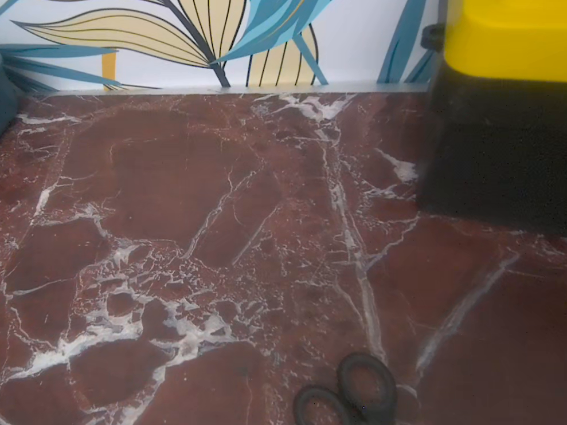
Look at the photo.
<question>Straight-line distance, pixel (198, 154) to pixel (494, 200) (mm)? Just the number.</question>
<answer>239</answer>
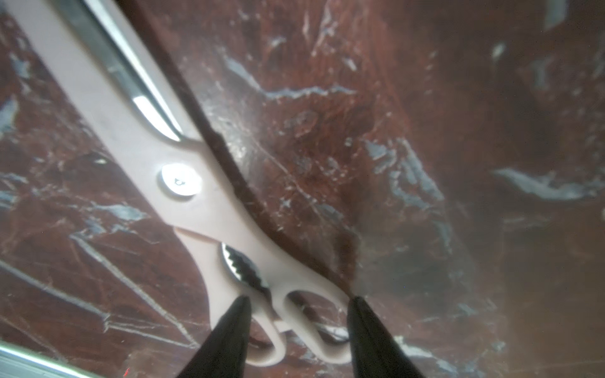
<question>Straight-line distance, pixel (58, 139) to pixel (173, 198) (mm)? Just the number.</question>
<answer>43</answer>
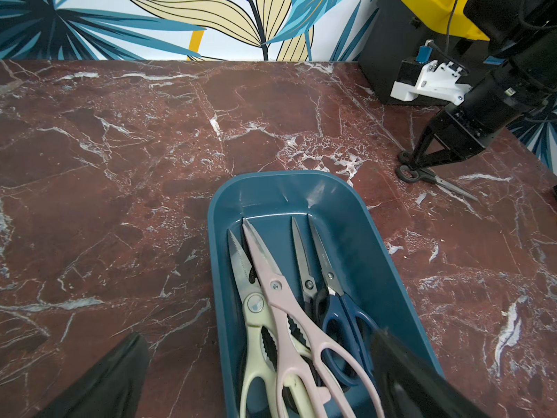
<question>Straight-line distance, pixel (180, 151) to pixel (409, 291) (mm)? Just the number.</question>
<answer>338</answer>
